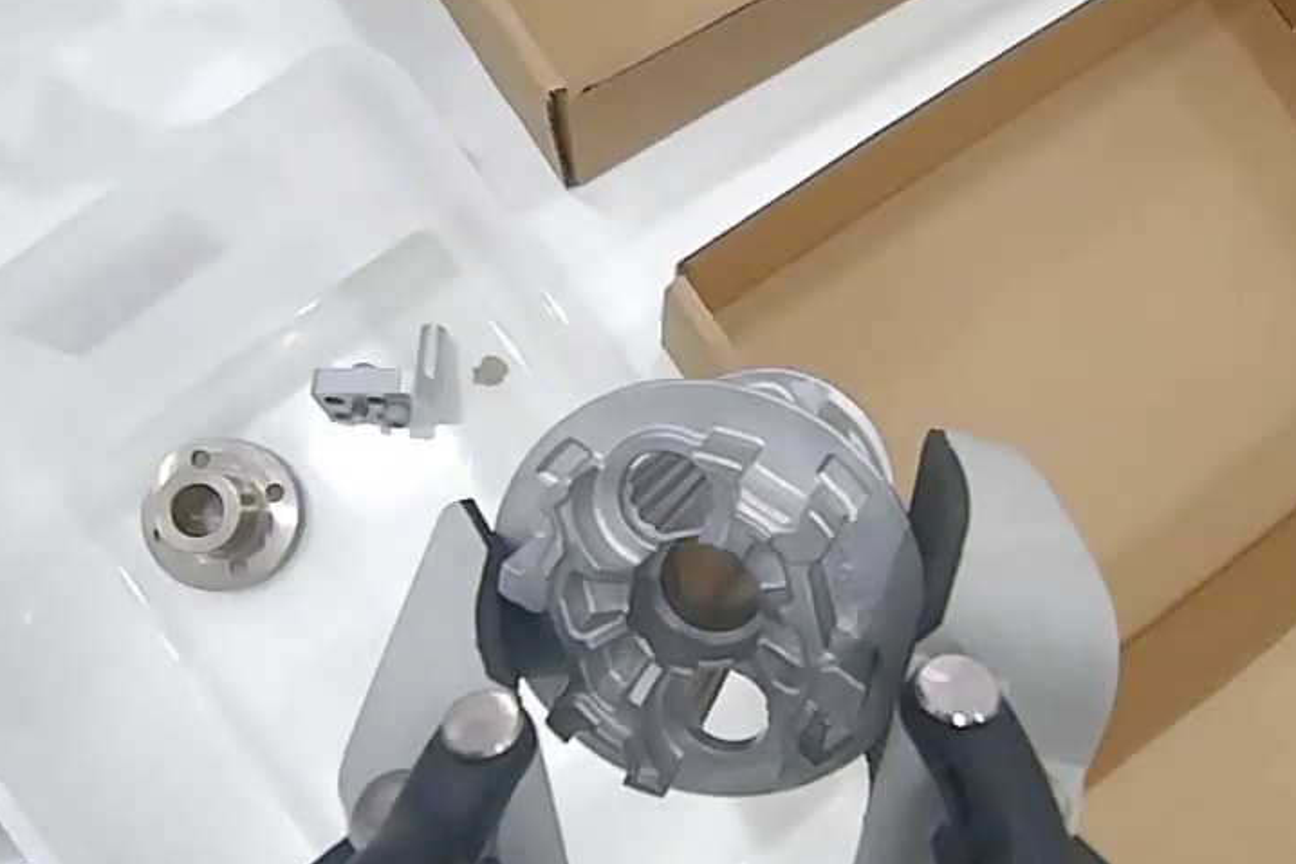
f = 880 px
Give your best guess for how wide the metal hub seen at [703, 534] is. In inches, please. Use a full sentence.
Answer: The breadth of the metal hub seen at [703, 534] is about 1.9 inches.
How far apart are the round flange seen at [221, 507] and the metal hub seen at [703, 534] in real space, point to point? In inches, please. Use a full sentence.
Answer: The real-world distance between the round flange seen at [221, 507] and the metal hub seen at [703, 534] is approximately 10.5 inches.
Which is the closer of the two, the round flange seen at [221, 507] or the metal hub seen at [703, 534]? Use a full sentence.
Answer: Of the round flange seen at [221, 507] and the metal hub seen at [703, 534], the lower depth value goes to the metal hub.
